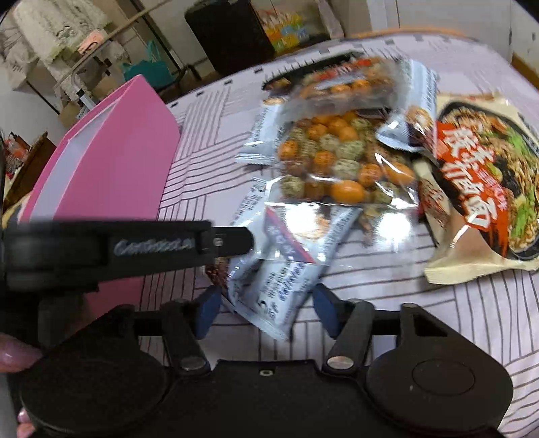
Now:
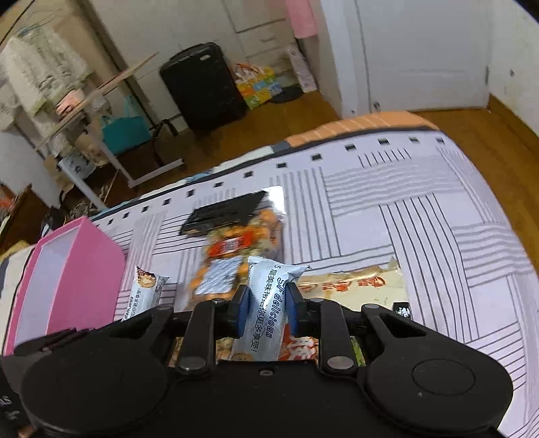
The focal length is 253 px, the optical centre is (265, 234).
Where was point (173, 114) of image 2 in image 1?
[197, 59]
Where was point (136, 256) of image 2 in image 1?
[196, 126]
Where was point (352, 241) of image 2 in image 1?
[453, 90]
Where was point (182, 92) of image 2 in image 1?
[208, 34]
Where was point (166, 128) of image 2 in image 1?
[190, 74]
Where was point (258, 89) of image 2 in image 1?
[285, 34]
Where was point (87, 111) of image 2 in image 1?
[107, 57]
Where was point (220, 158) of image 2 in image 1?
hidden
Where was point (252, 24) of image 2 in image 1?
out of view
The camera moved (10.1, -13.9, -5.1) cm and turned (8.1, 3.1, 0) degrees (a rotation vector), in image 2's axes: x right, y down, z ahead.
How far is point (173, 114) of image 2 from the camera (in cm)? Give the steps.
Match in image 1: (197, 59)
Lens distortion: too large to triangulate
Depth: about 150.2 cm
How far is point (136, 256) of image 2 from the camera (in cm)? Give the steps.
Match in image 1: (196, 126)
Lens distortion: too large to triangulate
Depth: about 37.9 cm
